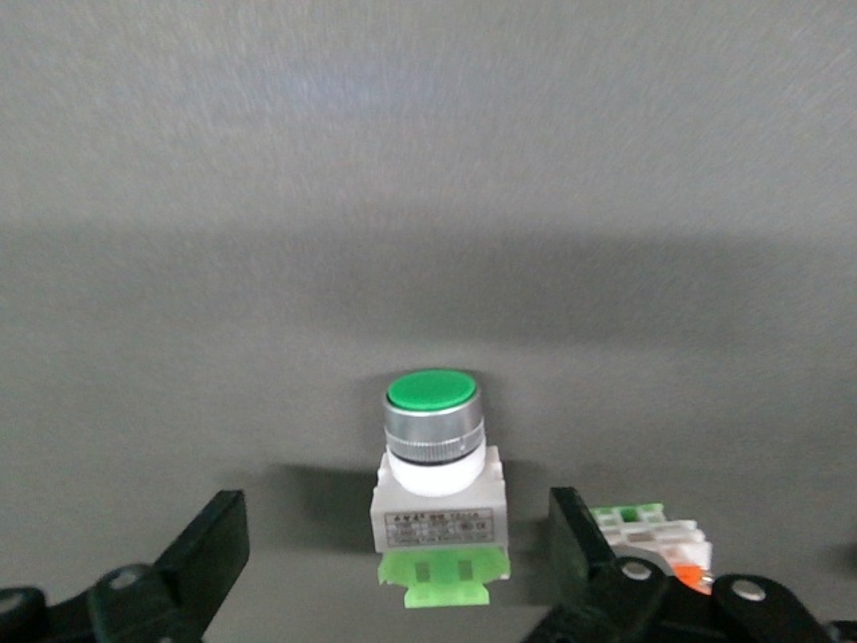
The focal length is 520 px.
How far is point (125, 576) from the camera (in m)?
0.105
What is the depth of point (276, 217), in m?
0.144
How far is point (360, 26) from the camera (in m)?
0.129
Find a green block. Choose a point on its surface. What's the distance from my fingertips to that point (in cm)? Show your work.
Where the fingertips would meet: pixel (400, 523), depth ≈ 16.4 cm
Green block: pixel (438, 576), depth ≈ 14.1 cm
Forward = object depth − fingertip depth = 14.1 − 16.4 = -2.3 cm
Right of the fingertips ≈ 1.2 cm
Down from the fingertips ≈ 0.6 cm
Straight-line distance = √(forward² + right² + down²) = √((-2.3)² + 1.2² + 0.6²) = 2.7 cm
